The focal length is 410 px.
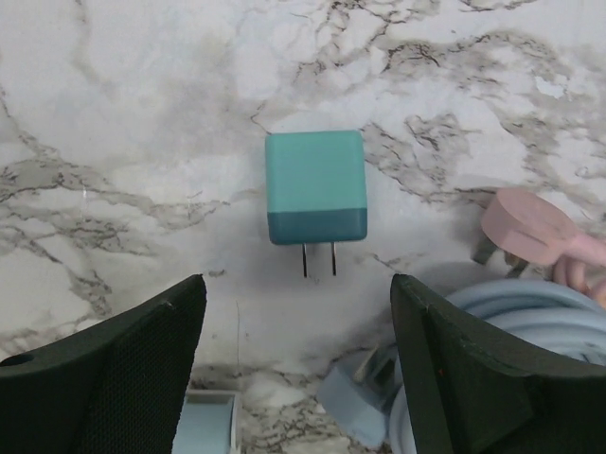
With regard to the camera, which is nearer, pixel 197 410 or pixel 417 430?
pixel 417 430

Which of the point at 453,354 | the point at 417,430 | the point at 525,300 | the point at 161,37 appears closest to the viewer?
the point at 453,354

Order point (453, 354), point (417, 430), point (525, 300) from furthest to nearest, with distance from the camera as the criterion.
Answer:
point (525, 300)
point (417, 430)
point (453, 354)

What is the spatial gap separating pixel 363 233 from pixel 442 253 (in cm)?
5.2

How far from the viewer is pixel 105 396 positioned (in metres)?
0.08

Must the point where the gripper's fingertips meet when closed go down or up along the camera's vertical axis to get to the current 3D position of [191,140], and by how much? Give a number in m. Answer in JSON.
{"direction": "up", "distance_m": 0.060}

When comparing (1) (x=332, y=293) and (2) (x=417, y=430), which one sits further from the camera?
(1) (x=332, y=293)

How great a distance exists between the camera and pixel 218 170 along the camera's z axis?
7.48 inches

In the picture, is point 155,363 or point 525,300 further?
point 525,300

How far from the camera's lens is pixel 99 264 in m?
0.19

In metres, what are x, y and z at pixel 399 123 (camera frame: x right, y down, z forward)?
(0.045, -0.048, 0.189)

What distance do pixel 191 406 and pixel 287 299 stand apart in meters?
0.06

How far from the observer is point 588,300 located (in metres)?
0.16

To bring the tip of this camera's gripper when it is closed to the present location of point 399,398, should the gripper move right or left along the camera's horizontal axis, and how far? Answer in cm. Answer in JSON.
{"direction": "right", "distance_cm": 4.0}

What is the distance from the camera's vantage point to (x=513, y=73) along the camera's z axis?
188mm

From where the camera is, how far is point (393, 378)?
179 millimetres

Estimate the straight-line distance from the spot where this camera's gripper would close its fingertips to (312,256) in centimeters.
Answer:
4.6

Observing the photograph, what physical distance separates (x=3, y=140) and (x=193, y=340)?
0.441ft

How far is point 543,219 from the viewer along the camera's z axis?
0.17m

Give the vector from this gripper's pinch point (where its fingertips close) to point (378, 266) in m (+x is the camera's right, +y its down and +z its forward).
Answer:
(0.038, -0.001, 0.046)

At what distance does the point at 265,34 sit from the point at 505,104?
4.55 inches

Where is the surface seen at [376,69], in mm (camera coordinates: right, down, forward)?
(34, -72, 187)

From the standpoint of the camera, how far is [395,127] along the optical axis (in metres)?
0.19

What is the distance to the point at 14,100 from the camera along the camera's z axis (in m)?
0.19

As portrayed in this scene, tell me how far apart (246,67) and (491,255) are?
0.477ft

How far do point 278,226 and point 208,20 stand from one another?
98 mm

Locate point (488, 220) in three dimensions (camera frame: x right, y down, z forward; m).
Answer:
(0.081, -0.003, 0.176)
